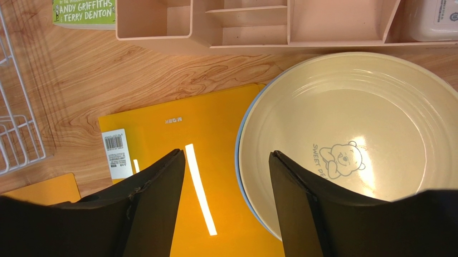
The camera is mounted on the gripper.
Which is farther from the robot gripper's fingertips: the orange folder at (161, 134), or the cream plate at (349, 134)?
the orange folder
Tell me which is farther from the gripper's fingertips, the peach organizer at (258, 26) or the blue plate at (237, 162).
the peach organizer
